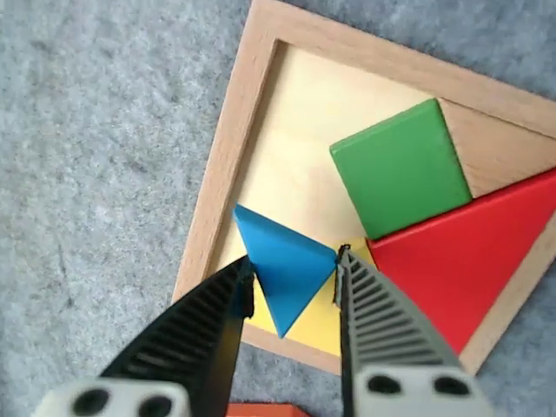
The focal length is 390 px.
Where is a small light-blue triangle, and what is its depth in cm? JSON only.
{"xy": [280, 252], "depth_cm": 11.8}
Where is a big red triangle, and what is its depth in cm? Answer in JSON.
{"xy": [460, 261], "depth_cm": 13.5}
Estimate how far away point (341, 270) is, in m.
0.118
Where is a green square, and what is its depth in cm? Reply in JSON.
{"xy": [400, 169], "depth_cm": 12.6}
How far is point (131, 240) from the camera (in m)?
0.161
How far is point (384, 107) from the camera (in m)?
0.126
